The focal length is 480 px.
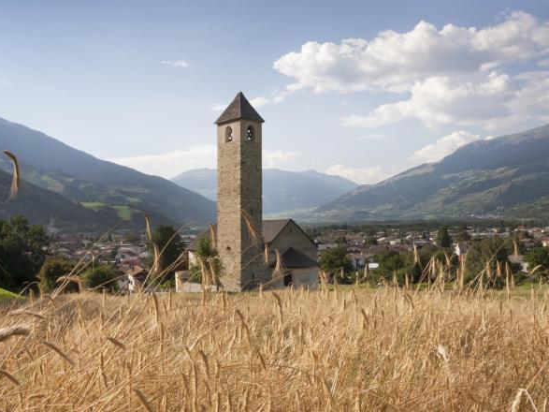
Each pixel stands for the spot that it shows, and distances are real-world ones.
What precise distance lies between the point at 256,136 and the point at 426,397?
3574 centimetres

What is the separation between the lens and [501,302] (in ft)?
15.7

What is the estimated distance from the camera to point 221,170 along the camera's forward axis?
37.5 meters

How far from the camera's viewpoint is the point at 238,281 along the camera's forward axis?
34.9 meters

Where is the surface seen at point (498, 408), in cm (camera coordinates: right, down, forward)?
(132, 120, 292)

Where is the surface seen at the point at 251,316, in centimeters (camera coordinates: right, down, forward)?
(-25, 117, 513)

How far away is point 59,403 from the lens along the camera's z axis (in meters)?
2.20

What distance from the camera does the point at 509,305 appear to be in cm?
488

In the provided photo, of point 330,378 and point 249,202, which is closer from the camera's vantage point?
point 330,378

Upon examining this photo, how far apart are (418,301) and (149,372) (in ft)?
10.8

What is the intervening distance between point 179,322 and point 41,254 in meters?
45.2

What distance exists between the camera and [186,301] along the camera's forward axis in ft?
12.8

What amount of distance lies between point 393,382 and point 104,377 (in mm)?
1650

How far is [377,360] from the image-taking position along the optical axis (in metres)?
3.33

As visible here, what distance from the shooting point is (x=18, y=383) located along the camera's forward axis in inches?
65.0

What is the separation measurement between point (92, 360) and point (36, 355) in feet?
2.54

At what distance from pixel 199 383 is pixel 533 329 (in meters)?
2.96

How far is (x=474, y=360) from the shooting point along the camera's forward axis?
11.3 feet

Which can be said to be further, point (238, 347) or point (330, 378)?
point (238, 347)

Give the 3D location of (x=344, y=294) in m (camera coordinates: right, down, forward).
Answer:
(0.74, 0.94, 5.13)

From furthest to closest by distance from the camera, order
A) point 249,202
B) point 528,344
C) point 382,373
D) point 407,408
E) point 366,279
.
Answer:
point 249,202, point 366,279, point 528,344, point 382,373, point 407,408

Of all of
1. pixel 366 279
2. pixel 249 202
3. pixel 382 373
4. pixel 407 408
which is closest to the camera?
pixel 407 408

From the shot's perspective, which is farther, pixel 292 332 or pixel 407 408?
pixel 292 332
